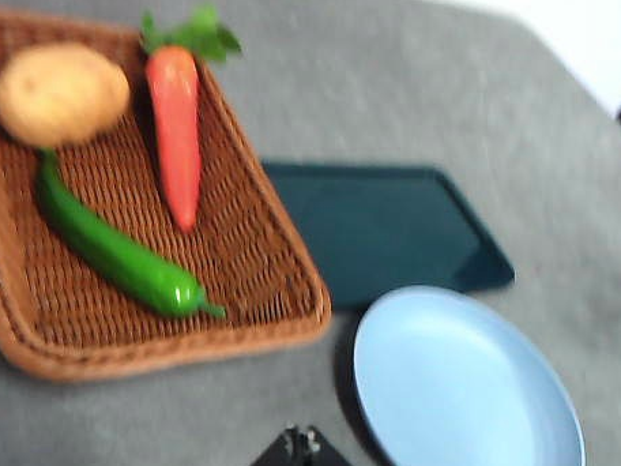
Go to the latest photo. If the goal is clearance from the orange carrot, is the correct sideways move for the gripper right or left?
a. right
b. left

a

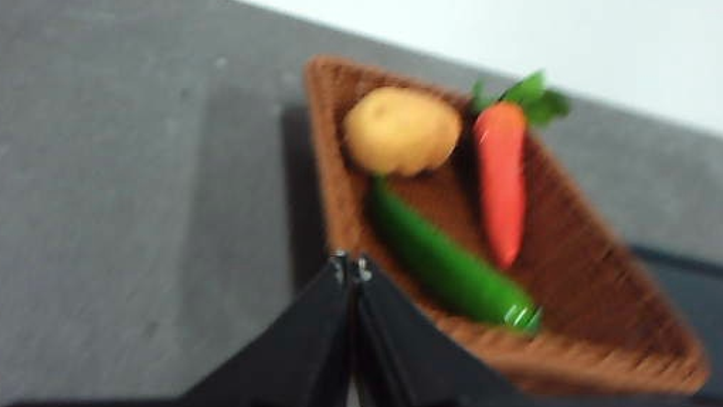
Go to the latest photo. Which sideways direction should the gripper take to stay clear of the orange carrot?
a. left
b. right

a

